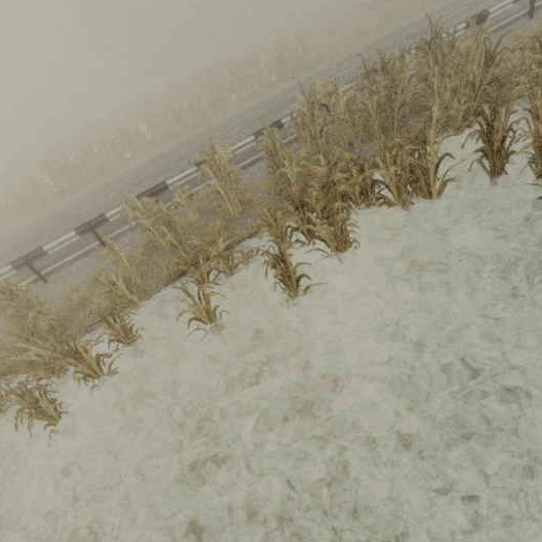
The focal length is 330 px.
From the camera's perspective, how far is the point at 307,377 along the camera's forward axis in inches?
208

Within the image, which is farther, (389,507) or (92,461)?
(92,461)

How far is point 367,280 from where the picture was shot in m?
6.34

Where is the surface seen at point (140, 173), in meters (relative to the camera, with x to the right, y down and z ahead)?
(-5.64, -4.20, 13.91)

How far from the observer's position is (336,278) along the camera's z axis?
6720 mm

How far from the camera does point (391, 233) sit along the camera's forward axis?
7.00m

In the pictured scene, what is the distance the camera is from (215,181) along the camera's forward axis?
753 centimetres

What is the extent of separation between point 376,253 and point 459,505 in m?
4.24

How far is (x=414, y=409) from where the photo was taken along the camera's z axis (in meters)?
4.39

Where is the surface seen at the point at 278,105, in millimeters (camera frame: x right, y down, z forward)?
(275, -7131, 14199)

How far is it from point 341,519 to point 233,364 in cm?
283

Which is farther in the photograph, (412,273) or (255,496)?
(412,273)

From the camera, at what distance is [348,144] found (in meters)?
9.34

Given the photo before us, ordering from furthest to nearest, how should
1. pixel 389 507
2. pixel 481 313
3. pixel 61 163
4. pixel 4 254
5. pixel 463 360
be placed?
pixel 61 163, pixel 4 254, pixel 481 313, pixel 463 360, pixel 389 507

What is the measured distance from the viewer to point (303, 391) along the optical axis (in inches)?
202

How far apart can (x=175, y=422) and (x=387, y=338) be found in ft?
12.1

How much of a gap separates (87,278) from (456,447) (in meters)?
8.81

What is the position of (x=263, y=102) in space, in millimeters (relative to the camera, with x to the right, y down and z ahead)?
(-389, -8129, 15848)

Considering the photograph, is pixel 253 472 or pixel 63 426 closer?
pixel 253 472

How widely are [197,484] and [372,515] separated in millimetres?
2320

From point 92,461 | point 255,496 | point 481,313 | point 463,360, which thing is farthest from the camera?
point 92,461

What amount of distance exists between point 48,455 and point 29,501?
28.0 inches

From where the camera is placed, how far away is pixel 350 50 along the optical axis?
18.7 m
